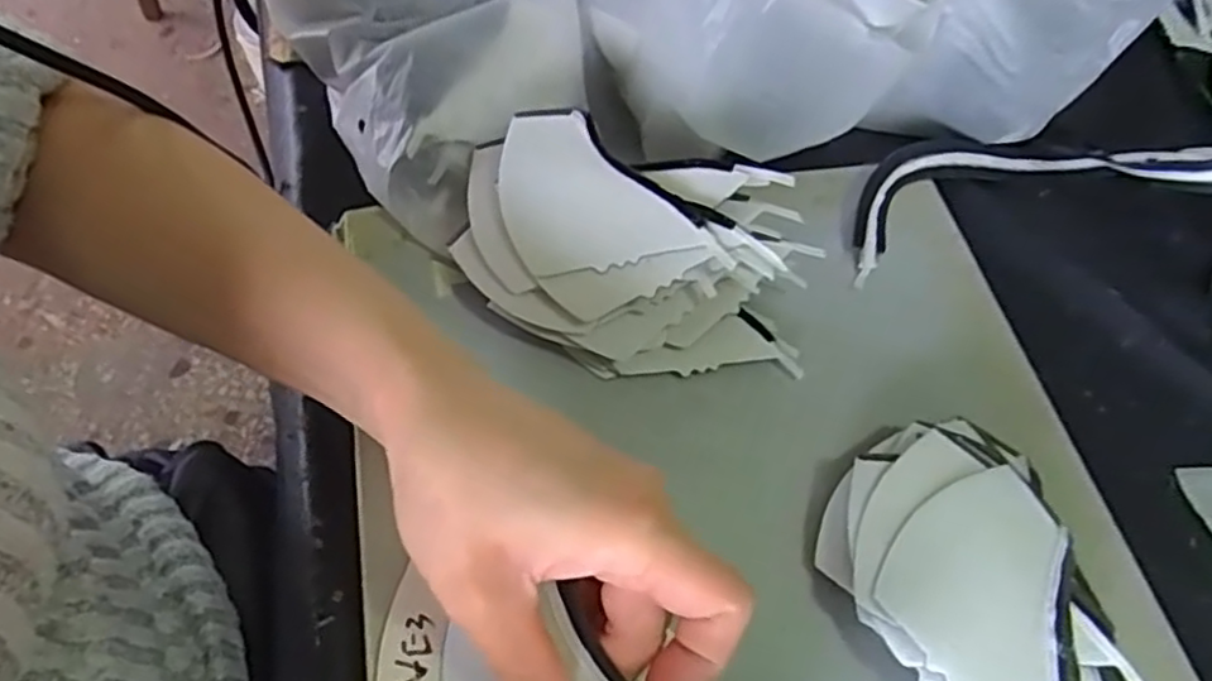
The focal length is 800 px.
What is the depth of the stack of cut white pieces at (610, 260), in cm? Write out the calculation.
Opposite edges: (449, 257), (796, 360)
Real size ~ 15.0 cm
Size in pixels = sqrt((796 - 449)**2 + (360 - 257)**2) = 362 px
Depth = focal length * real size / size in pixels = 800 * 15.0 / 362 = 33.1 cm
